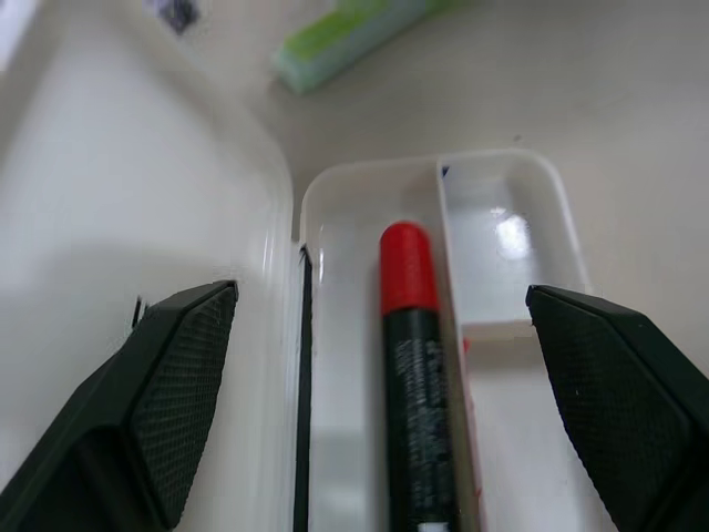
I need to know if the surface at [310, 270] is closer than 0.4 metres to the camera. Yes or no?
Yes.
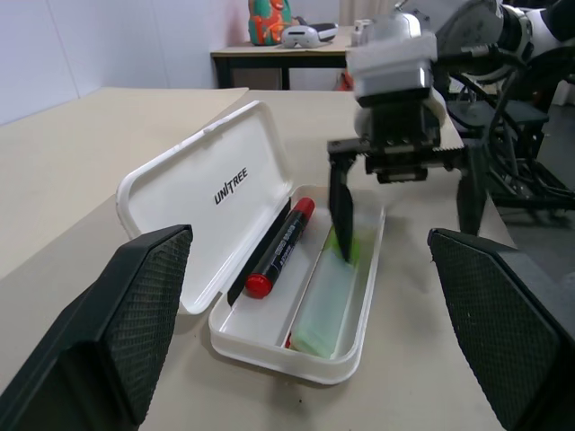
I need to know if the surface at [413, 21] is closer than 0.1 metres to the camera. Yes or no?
No.
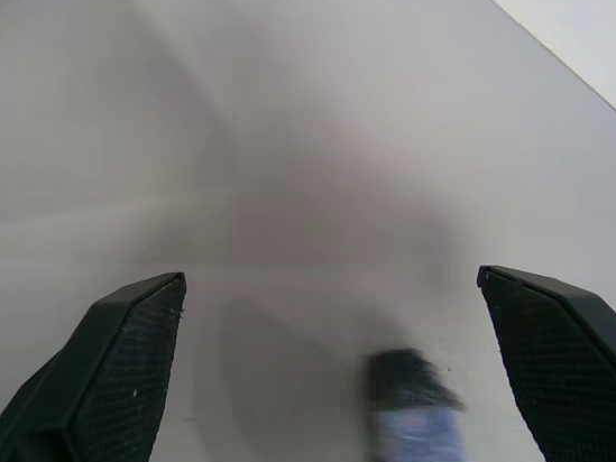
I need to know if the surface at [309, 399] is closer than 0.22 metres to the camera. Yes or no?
Yes.
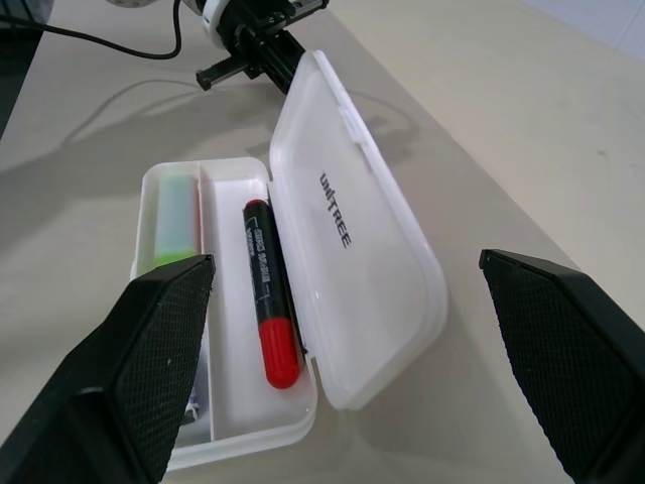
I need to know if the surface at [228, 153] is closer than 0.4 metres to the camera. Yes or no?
Yes.
